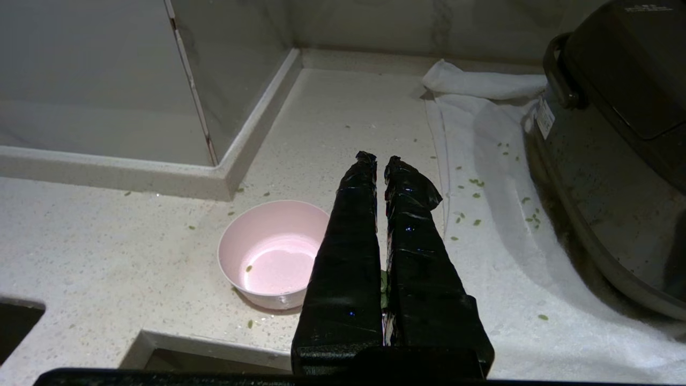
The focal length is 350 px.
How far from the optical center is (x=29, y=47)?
1.139ft

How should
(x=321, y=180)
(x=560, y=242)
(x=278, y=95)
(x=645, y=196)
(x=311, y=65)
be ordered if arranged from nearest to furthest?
(x=645, y=196)
(x=560, y=242)
(x=321, y=180)
(x=278, y=95)
(x=311, y=65)

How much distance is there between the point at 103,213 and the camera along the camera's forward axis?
1.394ft

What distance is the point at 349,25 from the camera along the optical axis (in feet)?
2.250

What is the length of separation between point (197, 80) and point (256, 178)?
0.153m

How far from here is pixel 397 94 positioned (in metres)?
0.647

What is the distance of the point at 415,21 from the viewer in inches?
26.17

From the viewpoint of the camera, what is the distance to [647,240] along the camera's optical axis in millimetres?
279

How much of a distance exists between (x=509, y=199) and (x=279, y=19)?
47.5cm

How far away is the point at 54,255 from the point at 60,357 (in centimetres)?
13.0

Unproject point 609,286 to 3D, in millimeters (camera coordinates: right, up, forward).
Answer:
(267, -89, 351)

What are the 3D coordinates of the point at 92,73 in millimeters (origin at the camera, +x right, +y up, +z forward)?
(-253, 124, 356)

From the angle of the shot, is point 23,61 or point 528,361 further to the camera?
point 23,61

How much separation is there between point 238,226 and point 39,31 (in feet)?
0.850

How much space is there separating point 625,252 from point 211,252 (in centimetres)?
39.2

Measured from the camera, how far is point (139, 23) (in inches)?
12.31

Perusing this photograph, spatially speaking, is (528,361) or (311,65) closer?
(528,361)

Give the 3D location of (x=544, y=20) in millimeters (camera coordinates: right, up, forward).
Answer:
(361, 316, 629)

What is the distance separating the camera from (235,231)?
360 mm

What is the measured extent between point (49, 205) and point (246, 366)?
0.333 metres

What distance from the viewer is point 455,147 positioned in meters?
0.527

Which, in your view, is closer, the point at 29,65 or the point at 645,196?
the point at 645,196

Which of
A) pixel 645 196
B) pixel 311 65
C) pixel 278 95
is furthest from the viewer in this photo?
pixel 311 65
